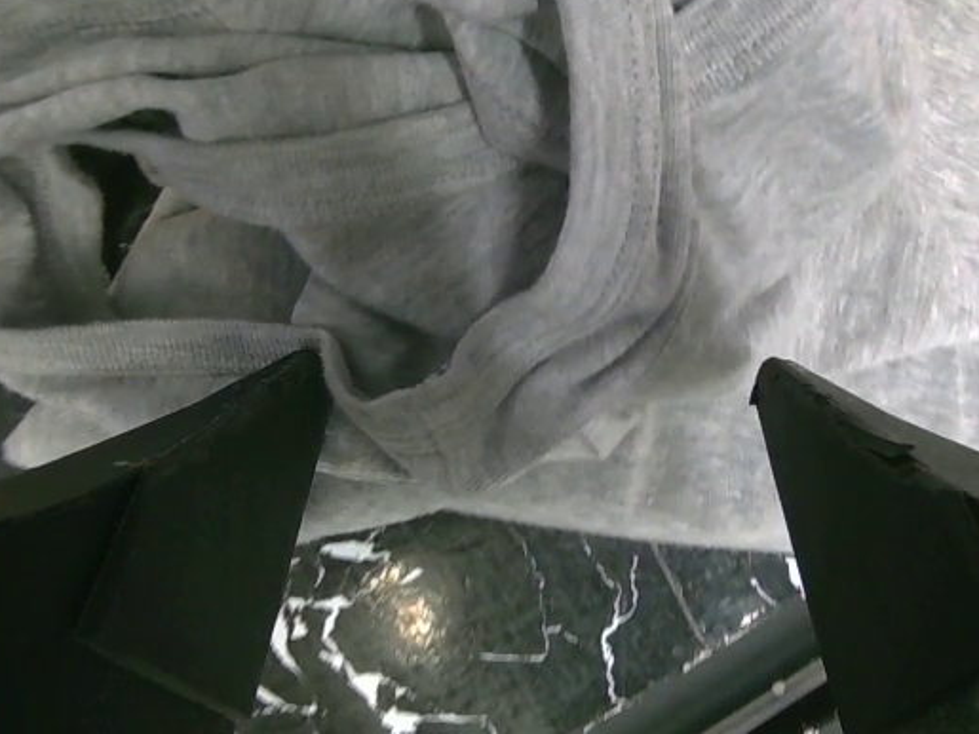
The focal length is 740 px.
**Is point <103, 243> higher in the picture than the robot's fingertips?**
Yes

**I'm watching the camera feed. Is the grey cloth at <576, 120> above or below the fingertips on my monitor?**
Above

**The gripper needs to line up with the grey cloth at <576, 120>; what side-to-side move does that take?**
0.5cm right

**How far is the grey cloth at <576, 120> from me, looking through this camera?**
About 10.1cm

